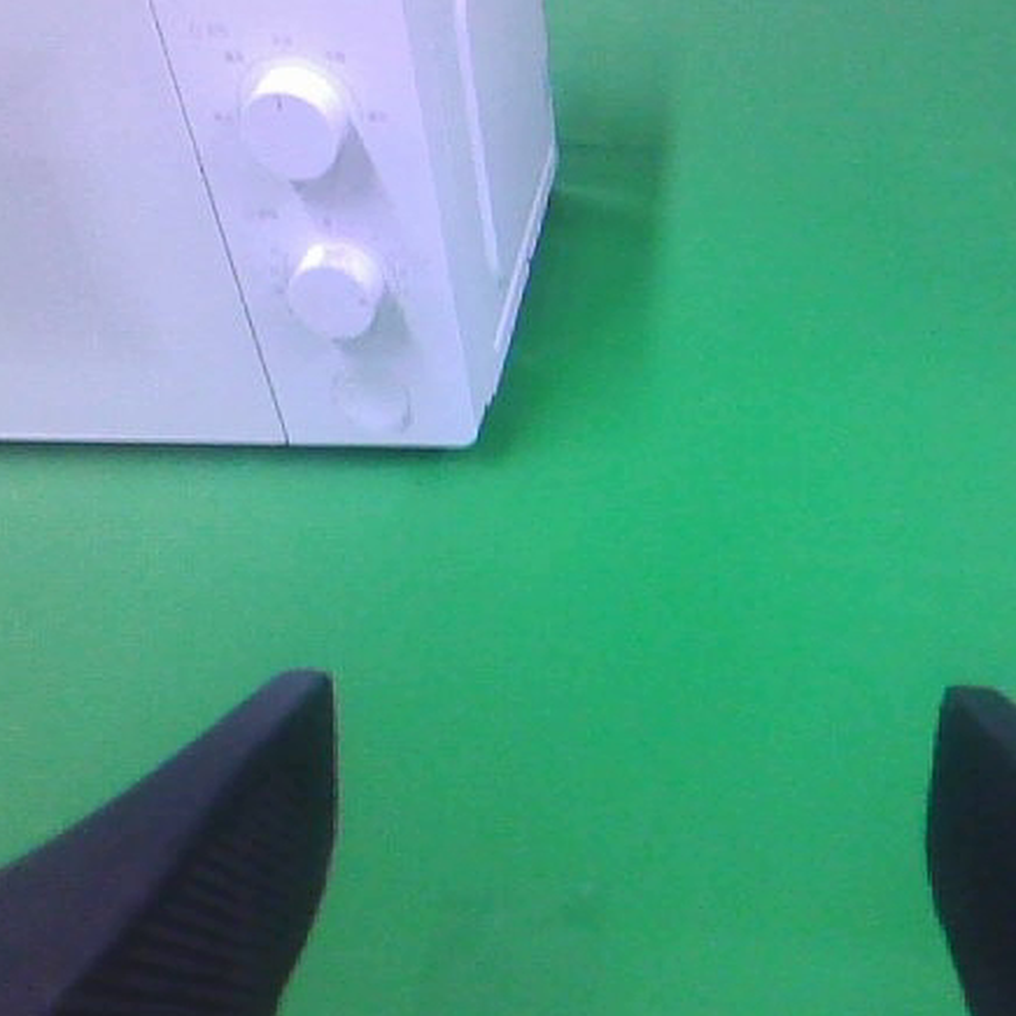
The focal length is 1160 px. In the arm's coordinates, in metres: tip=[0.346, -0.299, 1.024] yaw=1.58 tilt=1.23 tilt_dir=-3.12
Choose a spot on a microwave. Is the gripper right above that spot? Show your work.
Microwave: at (227, 182)
Spot straight below the gripper: below the image
Gap right in the image ~ -0.162 m
Gap up in the image ~ 0.355 m
Image right, in the arm's axes = (cos(yaw), sin(yaw)) = (cos(1.58), sin(1.58)) = (-0.009, 1.000)
Image up, in the arm's axes = (-sin(yaw), cos(yaw)) = (-1.000, -0.009)
Move = gap right * image right + gap up * image up = -0.162 * (-0.009, 1.000) + 0.355 * (-1.000, -0.009) = (-0.354, -0.165) m
Target = tip + move = (0.346, -0.299) + (-0.354, -0.165) = (-0.008, -0.464) m
Length of the move = sqrt((-0.354)**2 + (-0.165)**2) = 0.391 m
Lined up (within 0.02 m)? 0.391 >= 0.02, so no
